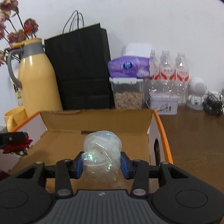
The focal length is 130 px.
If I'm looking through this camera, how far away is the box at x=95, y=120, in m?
Looks like 0.327 m.
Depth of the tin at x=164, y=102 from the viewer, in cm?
The camera is 41.1 cm from the tin at x=164, y=102.
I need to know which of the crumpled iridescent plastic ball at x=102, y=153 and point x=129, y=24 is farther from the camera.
I'd go with point x=129, y=24.
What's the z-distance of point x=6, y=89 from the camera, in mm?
Its depth is about 669 mm.
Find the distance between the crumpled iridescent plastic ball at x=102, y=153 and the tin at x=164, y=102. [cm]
Looks like 35.3 cm.
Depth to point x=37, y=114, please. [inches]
Approximately 13.2 in.
